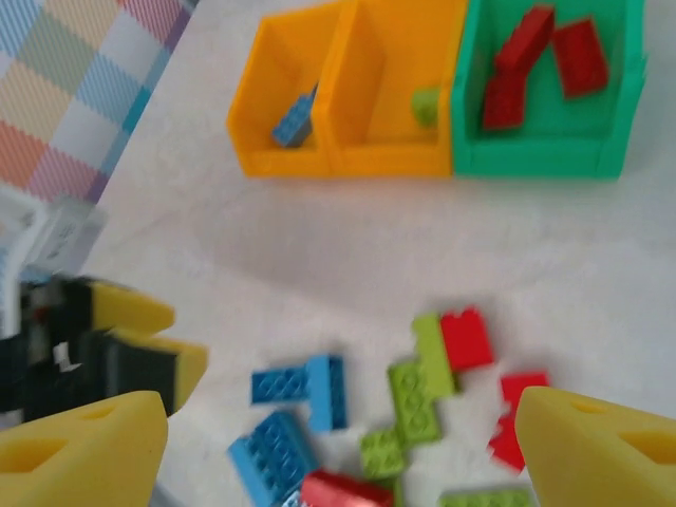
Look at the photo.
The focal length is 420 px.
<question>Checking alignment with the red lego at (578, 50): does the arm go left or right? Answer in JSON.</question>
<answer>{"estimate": "right"}</answer>
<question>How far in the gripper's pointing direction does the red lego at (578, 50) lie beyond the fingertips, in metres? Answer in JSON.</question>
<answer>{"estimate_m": 0.323}</answer>
